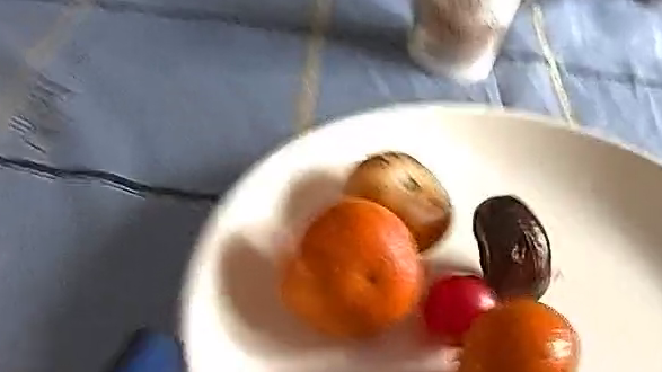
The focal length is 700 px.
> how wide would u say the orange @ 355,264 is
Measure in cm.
about 4.4 centimetres
